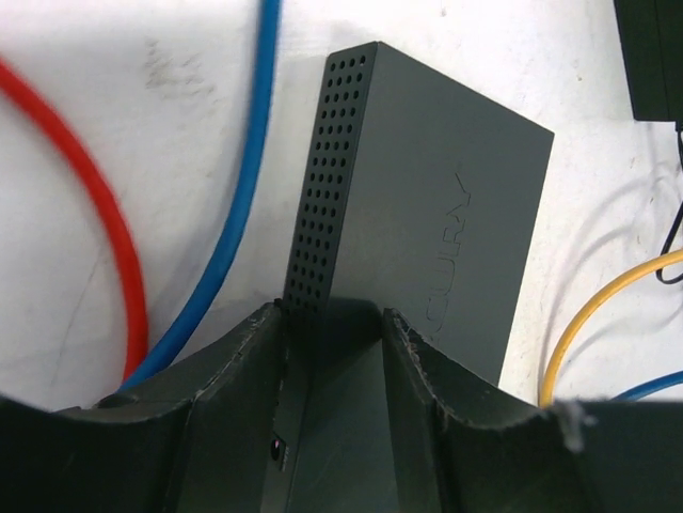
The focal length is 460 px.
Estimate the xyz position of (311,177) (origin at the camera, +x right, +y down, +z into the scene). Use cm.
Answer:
(-1.0, -2.5, 14.9)

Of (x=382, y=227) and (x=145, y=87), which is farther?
(x=382, y=227)

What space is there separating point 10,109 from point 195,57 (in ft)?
0.153

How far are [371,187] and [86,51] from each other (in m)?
0.081

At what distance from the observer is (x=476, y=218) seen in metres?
0.166

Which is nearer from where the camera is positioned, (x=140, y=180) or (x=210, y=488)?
(x=210, y=488)

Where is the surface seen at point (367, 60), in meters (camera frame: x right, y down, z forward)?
(0.008, -0.057, 0.134)

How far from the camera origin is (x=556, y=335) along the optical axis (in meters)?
0.269

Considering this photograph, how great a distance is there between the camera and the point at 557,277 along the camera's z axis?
10.18 inches

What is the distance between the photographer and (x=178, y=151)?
129mm

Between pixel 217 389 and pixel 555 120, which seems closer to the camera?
pixel 217 389

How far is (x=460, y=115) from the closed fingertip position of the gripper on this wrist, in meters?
0.078

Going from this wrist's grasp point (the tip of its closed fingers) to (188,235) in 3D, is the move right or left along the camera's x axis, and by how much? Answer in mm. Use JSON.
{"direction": "left", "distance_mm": 41}

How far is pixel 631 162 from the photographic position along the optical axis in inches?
11.23

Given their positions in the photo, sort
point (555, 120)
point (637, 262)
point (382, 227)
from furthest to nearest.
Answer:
point (637, 262) > point (555, 120) > point (382, 227)

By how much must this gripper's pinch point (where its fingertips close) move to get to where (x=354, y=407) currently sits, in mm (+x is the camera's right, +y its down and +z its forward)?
(8, 30, 0)

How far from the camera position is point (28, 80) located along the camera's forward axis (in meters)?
0.107

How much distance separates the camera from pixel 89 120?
115 millimetres

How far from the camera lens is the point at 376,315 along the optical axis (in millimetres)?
148

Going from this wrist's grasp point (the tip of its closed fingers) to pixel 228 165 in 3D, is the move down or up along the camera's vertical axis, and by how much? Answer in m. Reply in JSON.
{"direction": "up", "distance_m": 0.046}

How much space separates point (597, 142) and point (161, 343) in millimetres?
249

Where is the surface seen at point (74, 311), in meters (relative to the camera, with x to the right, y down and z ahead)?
(-0.070, 0.014, 0.121)

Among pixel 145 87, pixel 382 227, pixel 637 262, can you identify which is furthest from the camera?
pixel 637 262

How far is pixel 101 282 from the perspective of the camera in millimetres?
123

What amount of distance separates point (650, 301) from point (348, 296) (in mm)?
311

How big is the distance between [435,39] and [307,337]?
12.1cm
